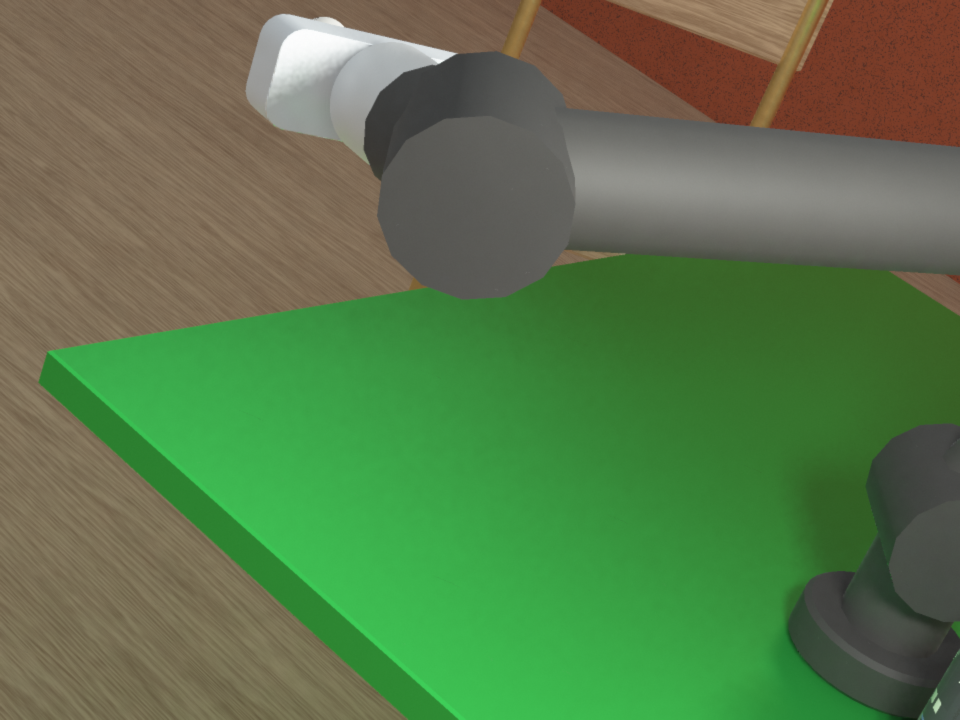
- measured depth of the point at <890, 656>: 128 centimetres
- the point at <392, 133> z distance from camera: 95 centimetres
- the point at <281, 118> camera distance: 104 centimetres
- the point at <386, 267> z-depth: 321 centimetres
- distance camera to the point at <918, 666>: 128 centimetres
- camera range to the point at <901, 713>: 128 centimetres
